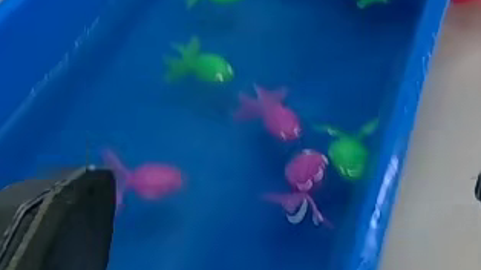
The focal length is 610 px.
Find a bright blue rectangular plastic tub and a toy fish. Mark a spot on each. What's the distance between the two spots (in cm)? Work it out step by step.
Bright blue rectangular plastic tub: pixel (52, 79), depth ≈ 31.1 cm
Toy fish: pixel (206, 66), depth ≈ 33.3 cm
Difference across the image ≈ 7.7 cm
Depth difference = 33.3 − 31.1 = 2.2 cm
Total distance = √(difference across the image² + depth difference²) = √(7.7² + 2.2²) = 8.0 cm
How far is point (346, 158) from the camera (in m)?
0.279
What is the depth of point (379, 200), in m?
0.213
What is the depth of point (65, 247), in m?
0.072
